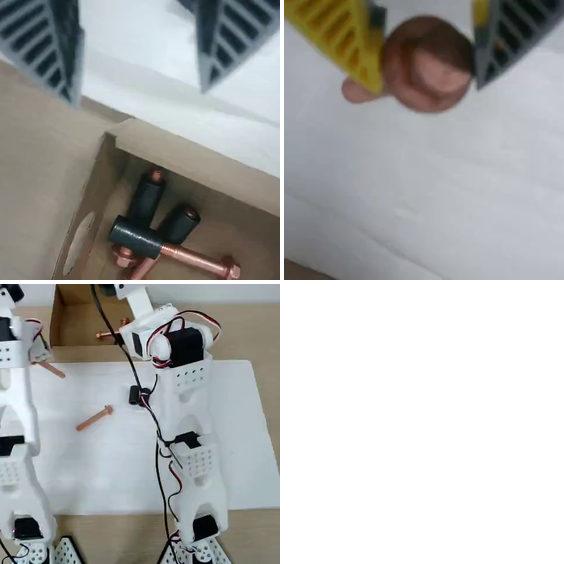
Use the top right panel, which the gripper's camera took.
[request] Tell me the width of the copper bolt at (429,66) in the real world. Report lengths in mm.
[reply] 31 mm
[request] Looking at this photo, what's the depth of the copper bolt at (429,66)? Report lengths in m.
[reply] 0.087 m
